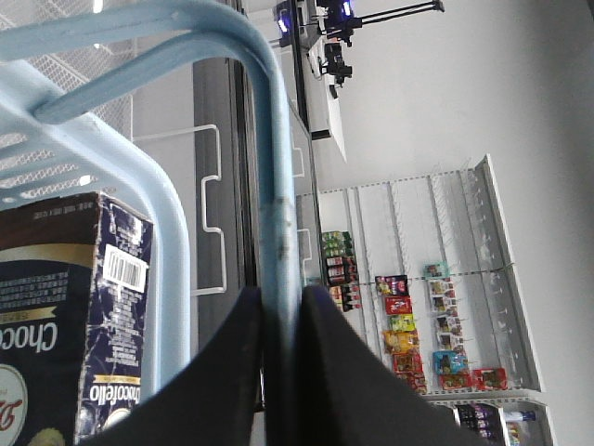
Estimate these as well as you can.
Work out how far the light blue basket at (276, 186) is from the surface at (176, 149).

Approximately 84.2 centimeters.

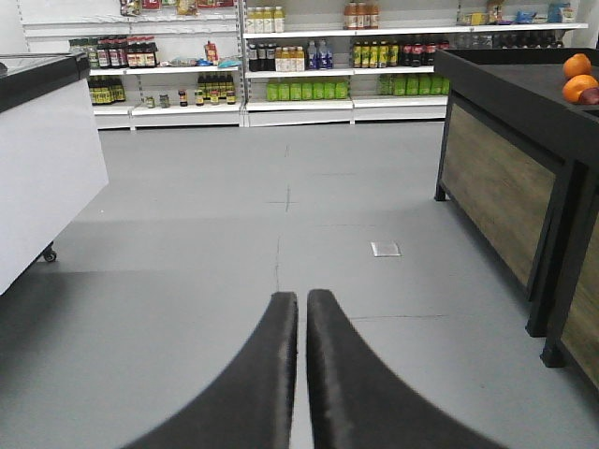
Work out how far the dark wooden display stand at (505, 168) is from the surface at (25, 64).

Approximately 165.5 centimeters.

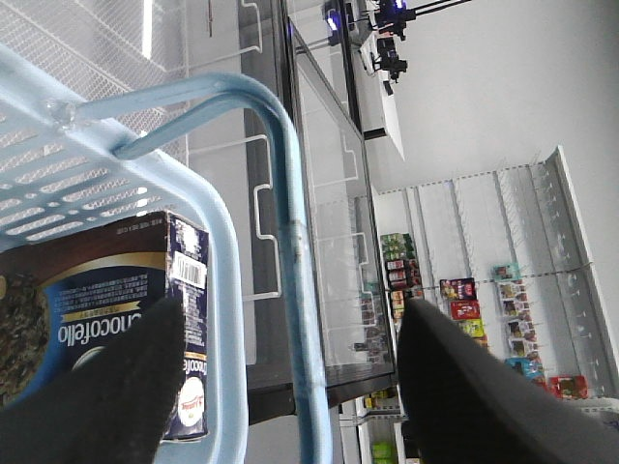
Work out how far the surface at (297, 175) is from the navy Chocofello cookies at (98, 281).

Approximately 16.1 centimeters.

